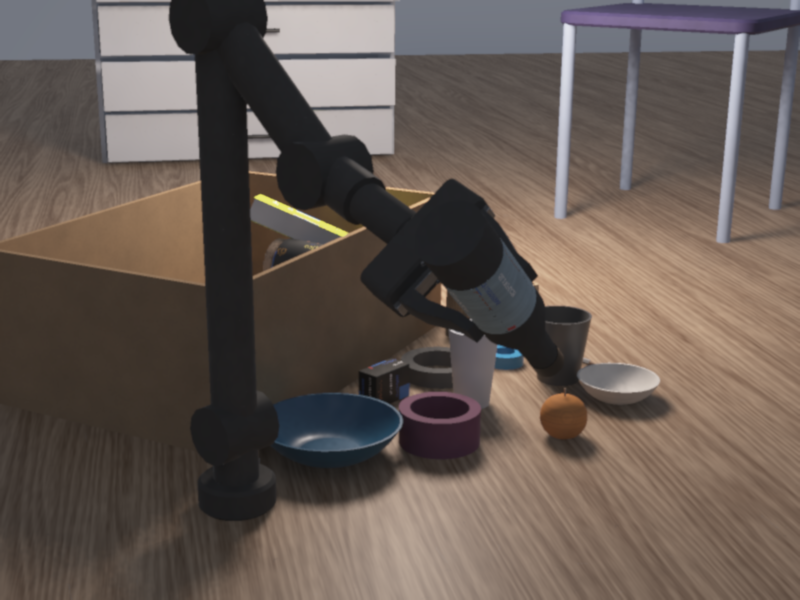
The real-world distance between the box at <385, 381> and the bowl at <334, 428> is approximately 0.12 meters.
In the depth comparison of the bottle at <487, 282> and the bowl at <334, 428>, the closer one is the bottle.
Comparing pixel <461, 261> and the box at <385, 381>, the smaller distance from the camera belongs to pixel <461, 261>.
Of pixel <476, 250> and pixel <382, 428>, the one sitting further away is pixel <382, 428>.
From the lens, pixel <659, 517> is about 1.31 meters away.
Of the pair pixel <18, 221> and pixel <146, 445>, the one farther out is pixel <18, 221>.
